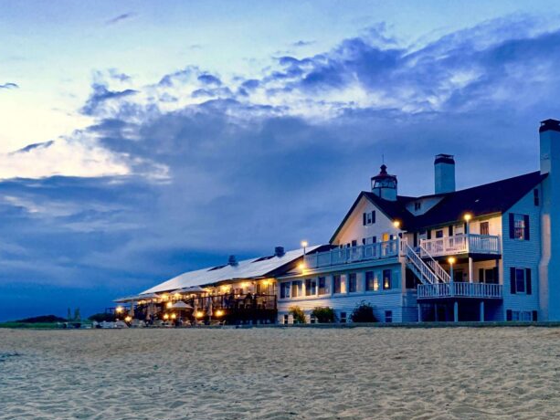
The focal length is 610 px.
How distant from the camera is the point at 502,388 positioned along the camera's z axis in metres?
7.38

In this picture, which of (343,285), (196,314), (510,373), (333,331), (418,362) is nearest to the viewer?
(510,373)

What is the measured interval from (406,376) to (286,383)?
6.00ft

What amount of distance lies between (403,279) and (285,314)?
12.5m

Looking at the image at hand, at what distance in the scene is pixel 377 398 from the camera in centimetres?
735

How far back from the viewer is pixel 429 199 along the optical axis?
38.2 m

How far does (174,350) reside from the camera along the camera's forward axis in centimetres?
1642

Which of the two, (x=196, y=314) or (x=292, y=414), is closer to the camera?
(x=292, y=414)

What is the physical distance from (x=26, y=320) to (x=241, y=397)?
175 feet

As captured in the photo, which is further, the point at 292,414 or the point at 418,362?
the point at 418,362

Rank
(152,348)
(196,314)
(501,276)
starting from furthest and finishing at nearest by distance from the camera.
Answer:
(196,314) > (501,276) > (152,348)

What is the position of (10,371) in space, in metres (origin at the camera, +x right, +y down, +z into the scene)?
(-5.45, 3.30, 12.71)

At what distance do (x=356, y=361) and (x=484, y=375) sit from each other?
3.31 metres

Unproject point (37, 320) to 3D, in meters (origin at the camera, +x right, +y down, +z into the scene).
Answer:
(-22.02, 10.18, 57.42)

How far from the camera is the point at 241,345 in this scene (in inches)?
656

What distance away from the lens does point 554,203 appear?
102 ft

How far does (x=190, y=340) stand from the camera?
2019 centimetres

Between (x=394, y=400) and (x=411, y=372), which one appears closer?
(x=394, y=400)

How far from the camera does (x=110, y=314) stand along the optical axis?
60882 millimetres

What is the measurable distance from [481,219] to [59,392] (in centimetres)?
2581

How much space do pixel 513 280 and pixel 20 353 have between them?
22844 millimetres

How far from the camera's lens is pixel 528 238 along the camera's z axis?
102ft

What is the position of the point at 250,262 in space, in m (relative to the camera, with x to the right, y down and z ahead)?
(-2.62, 4.90, 56.53)
